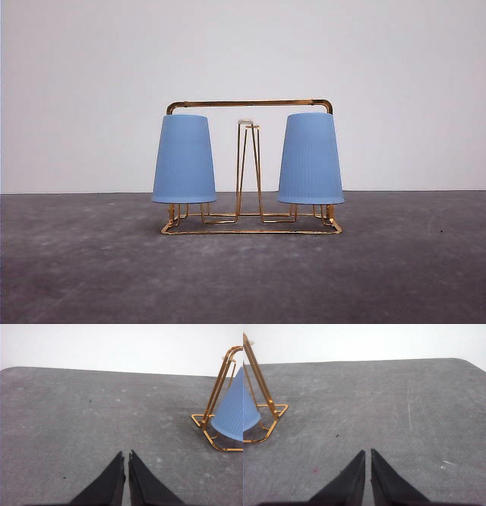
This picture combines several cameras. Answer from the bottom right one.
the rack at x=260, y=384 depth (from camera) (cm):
30
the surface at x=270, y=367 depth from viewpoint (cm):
64
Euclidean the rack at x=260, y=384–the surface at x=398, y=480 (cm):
31
